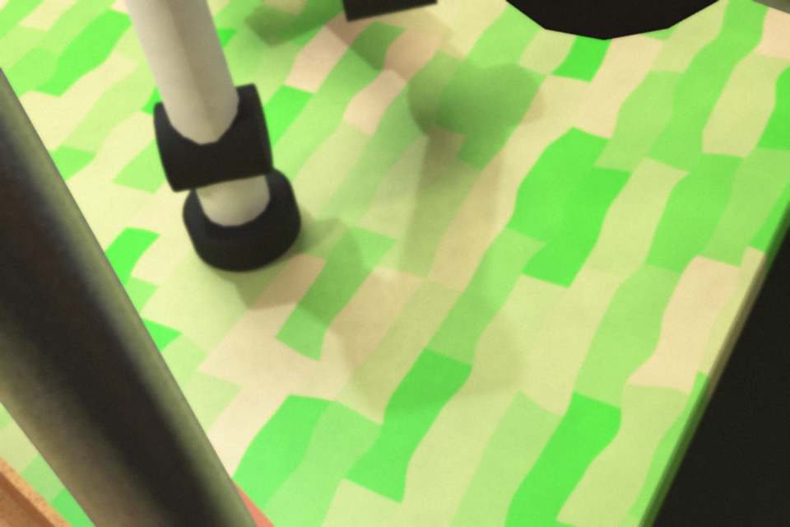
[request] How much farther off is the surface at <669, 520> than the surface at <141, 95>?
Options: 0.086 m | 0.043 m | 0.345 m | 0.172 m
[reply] 0.345 m
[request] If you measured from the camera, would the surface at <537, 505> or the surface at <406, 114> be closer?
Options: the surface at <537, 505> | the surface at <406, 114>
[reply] the surface at <537, 505>
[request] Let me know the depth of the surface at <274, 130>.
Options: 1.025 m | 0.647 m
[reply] 1.025 m
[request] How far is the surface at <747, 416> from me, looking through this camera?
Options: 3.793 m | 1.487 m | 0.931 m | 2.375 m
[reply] 1.487 m
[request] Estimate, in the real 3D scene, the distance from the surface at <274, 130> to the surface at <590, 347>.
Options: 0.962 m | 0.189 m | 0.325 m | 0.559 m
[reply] 0.325 m
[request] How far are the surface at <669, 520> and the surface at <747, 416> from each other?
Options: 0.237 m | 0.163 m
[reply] 0.163 m
